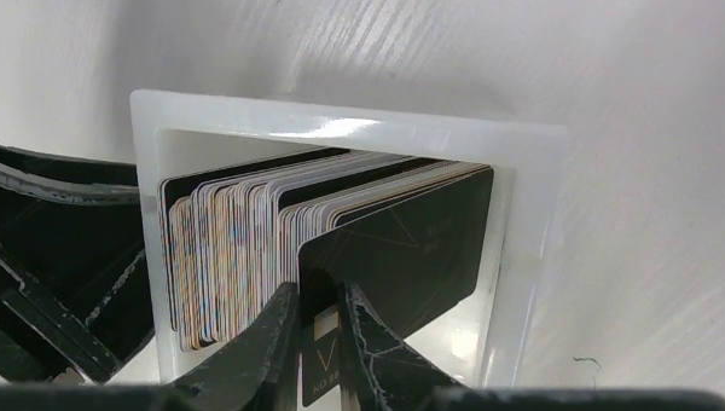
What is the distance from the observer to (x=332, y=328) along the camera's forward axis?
0.478 feet

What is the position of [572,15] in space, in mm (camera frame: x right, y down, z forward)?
(69, -63, 181)

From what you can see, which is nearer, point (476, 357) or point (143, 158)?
point (143, 158)

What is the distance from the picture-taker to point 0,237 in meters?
0.137

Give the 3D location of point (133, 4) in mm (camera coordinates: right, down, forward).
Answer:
(-100, -87, 223)

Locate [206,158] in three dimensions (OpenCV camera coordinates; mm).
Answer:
(-50, -15, 165)

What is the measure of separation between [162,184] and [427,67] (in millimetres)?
105

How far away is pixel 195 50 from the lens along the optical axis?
0.728 ft

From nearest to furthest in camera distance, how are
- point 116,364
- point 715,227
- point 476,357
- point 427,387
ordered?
point 427,387
point 116,364
point 715,227
point 476,357

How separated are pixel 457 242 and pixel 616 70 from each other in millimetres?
77

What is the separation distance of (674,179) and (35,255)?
0.210 m

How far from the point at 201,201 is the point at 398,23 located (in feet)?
0.330

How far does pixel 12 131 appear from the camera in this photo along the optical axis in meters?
0.265

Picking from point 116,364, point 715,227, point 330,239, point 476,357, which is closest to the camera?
point 330,239

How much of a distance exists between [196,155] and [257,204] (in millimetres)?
35

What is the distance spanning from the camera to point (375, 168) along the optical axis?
0.169m

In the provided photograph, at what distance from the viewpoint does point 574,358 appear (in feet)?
0.714

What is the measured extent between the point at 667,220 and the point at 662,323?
41mm

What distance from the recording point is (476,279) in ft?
0.685

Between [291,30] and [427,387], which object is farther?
[291,30]

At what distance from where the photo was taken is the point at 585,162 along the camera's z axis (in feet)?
0.636

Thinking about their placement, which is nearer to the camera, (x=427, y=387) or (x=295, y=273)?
(x=427, y=387)

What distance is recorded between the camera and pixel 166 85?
0.758ft
